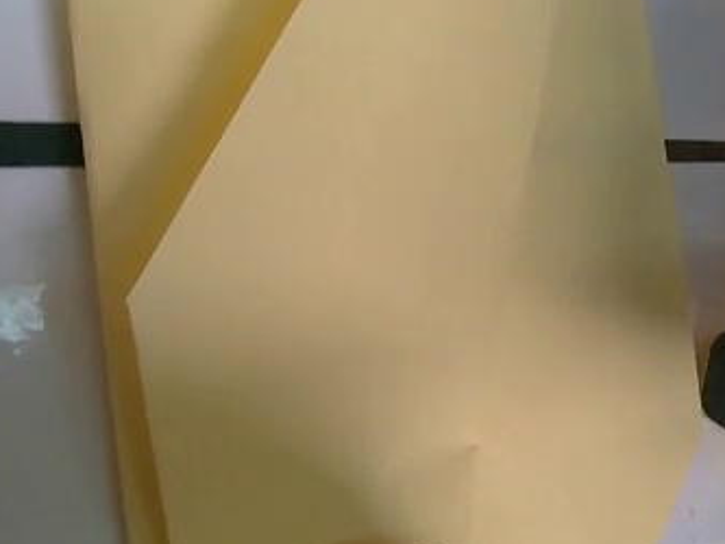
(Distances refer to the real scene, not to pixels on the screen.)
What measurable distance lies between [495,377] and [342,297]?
28 millimetres

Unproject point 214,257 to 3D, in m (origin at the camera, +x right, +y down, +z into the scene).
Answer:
(-0.014, -0.001, 0.083)

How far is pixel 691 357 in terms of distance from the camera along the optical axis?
5.62 inches

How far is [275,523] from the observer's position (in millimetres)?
86

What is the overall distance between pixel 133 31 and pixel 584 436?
0.265 ft

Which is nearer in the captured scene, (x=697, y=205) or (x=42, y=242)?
(x=42, y=242)

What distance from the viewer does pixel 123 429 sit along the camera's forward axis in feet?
0.26

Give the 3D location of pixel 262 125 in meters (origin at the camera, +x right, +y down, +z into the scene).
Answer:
(-0.010, -0.015, 0.087)

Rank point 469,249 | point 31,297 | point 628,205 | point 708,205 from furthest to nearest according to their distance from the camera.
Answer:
1. point 708,205
2. point 628,205
3. point 469,249
4. point 31,297

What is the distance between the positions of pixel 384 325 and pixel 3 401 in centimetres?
4.0

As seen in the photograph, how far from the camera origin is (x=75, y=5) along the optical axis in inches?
3.14

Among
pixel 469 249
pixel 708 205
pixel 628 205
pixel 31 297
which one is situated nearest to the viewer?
pixel 31 297

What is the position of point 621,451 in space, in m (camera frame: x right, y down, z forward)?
(0.039, 0.027, 0.128)

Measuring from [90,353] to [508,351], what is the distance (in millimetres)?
54

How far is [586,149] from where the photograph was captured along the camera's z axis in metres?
0.13

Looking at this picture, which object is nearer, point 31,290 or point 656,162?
point 31,290

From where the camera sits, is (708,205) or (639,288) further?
(708,205)

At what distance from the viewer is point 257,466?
3.34 inches

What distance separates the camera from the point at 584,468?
0.398ft

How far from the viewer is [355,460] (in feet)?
0.30

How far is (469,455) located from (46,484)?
0.164ft

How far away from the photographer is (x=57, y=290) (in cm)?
7.8
